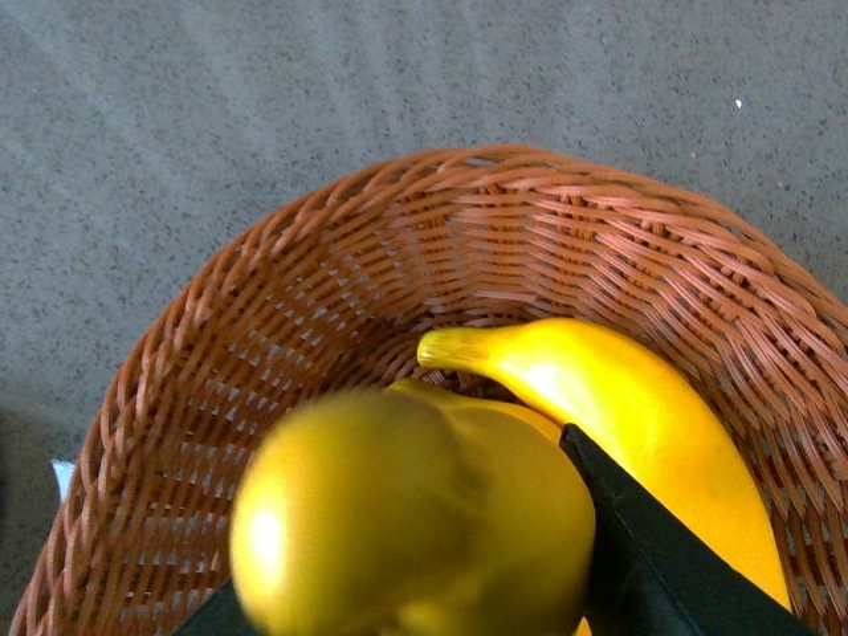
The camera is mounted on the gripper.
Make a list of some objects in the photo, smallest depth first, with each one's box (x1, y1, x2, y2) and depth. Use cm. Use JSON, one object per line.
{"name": "yellow banana", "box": [417, 318, 790, 610], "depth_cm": 15.6}
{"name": "brown wicker basket", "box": [12, 146, 848, 635], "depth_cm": 19.5}

